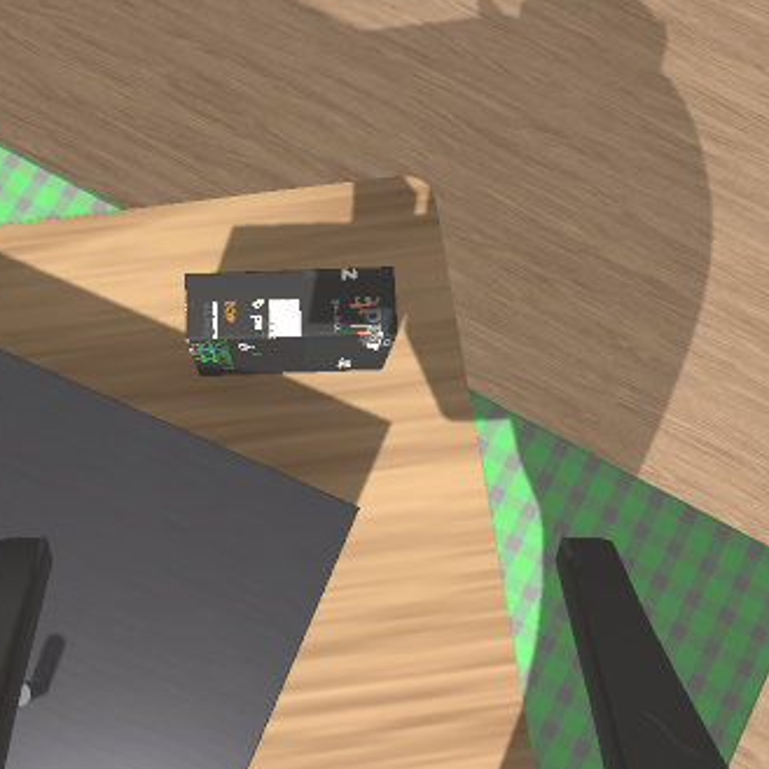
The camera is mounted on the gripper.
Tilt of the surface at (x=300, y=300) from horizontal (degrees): 0
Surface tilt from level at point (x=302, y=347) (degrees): 89
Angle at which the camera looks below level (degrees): 76
